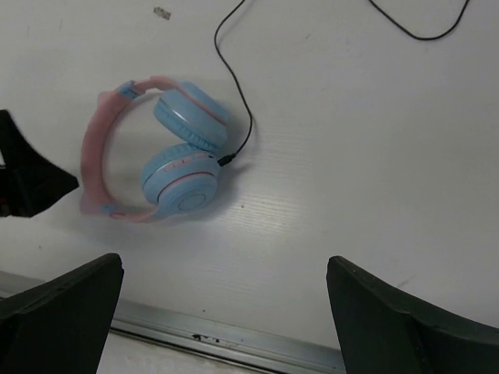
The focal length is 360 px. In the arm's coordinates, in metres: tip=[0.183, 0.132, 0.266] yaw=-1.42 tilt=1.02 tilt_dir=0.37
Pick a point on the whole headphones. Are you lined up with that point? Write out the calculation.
Whole headphones: at (178, 177)
Where the gripper would land, going straight down: (312, 259)
Gap right in the image ≈ -0.123 m
Gap up in the image ≈ 0.082 m
Image right, in the arm's axes = (cos(yaw), sin(yaw)) = (cos(-1.42), sin(-1.42)) = (0.150, -0.989)
Image up, in the arm's axes = (-sin(yaw), cos(yaw)) = (0.989, 0.150)
Move = gap right · image right + gap up · image up = -0.123 · (0.150, -0.989) + 0.082 · (0.989, 0.150) = (0.063, 0.134) m
Target = tip + move = (0.183, 0.132) + (0.063, 0.134) = (0.246, 0.266) m
Distance to move = √(0.063² + 0.134²) = 0.148 m
Lined up (within 0.02 m)? 0.148 ≥ 0.02, so no
